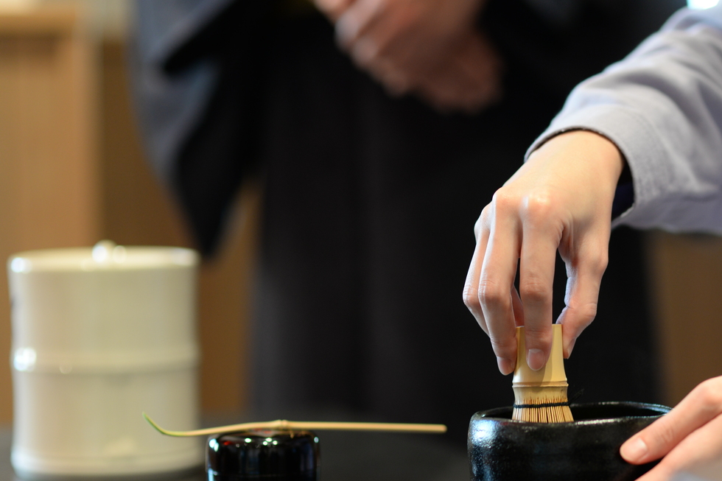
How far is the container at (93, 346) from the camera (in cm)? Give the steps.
Edge pixels: (105, 242), (105, 480)
Real size ≈ 18.2 cm
Size in the image = 480 - 242 = 238 px
Focal length ≈ 2440 px
Distance = focal length * real size / size in the image = 2440 * 18.2 / 238 = 186.6 cm
